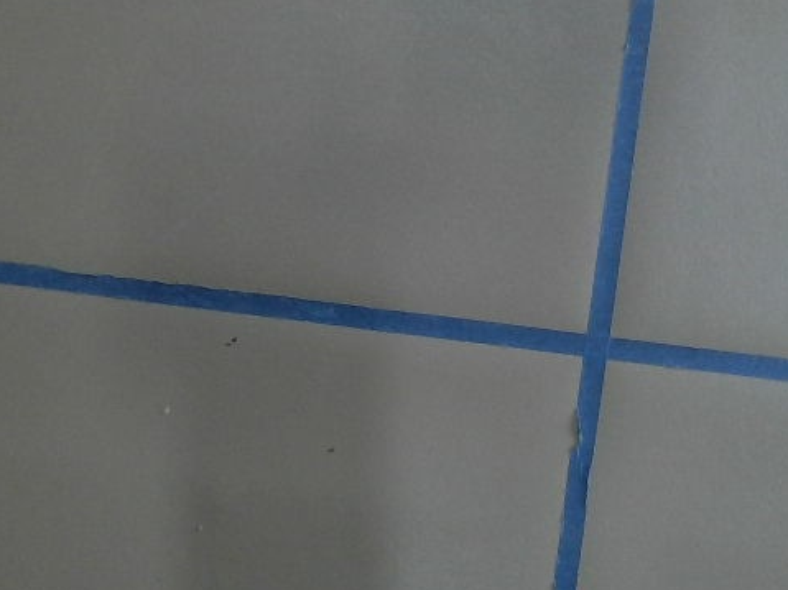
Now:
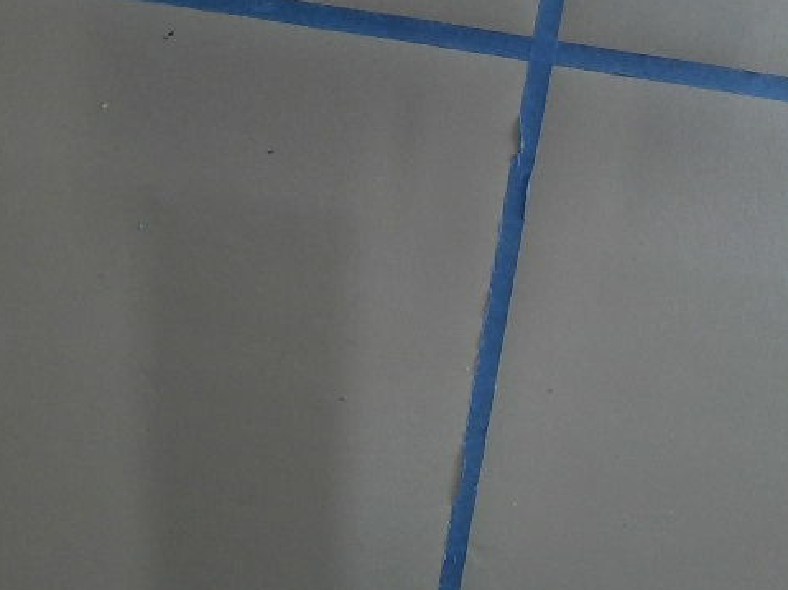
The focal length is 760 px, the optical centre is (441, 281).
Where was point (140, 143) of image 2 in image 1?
[202, 446]
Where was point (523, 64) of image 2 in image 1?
[578, 360]
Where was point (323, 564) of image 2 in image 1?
out of view
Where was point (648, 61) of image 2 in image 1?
[700, 354]
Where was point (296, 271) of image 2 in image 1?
[358, 569]
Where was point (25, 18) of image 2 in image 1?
[91, 329]
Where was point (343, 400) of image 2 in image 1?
out of view
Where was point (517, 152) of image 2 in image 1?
[576, 443]
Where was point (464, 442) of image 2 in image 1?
out of view
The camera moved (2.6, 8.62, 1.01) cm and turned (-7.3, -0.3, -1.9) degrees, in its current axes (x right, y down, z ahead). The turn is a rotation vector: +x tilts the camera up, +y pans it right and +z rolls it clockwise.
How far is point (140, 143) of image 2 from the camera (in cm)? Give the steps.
In image 1: (202, 446)
Lens distortion: small
Corrected for the turn = (202, 446) rotated by (7.3, 0.3, 1.9) degrees = (207, 339)
Disparity in y = 339 - 143 = 196 px
Pixels from centre = 339 - 281 = 58 px
Depth = (focal length * move down - pixels from centre * move ahead) / disparity = (760 * 8.62 - 58 * 1.01) / 196 = (6551.2 - 58.58) / 196 = 6492.62 / 196 = 33.1 cm
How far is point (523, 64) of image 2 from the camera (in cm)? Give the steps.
In image 1: (578, 360)
Lens distortion: small
Corrected for the turn = (578, 360) rotated by (7.3, 0.3, 1.9) degrees = (580, 267)
Disparity in y = 267 - 64 = 203 px
Pixels from centre = 267 - 281 = -14 px
Depth = (focal length * move down - pixels from centre * move ahead) / disparity = (760 * 8.62 - (-14) * 1.01) / 203 = (6551.2 - (-14.14)) / 203 = 6565.34 / 203 = 32.3 cm
